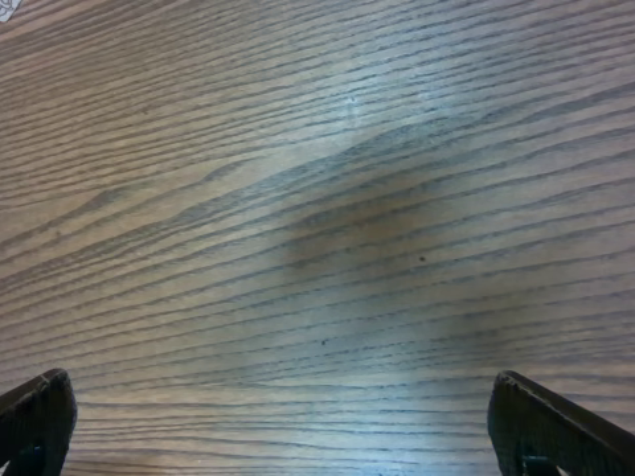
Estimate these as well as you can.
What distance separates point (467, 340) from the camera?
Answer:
About 21.3 centimetres.
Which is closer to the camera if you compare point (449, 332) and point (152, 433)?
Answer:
Point (449, 332).
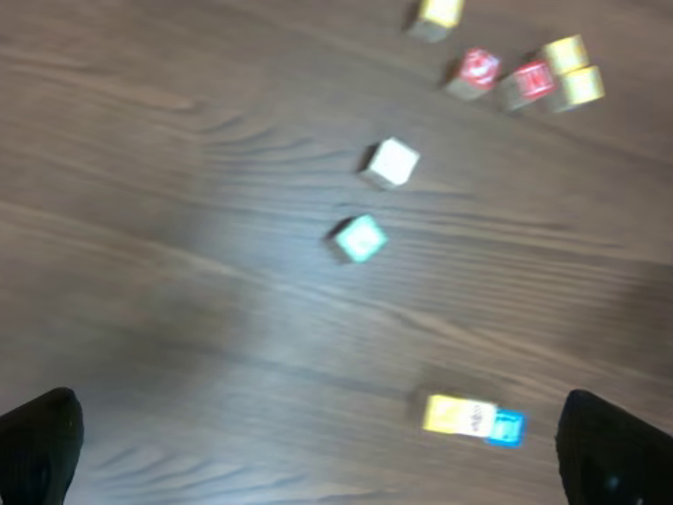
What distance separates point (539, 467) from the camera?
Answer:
About 45.1 centimetres.
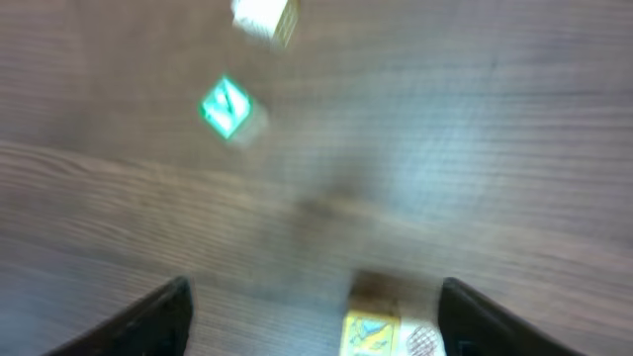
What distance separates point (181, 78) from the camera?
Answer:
About 24.0 centimetres.
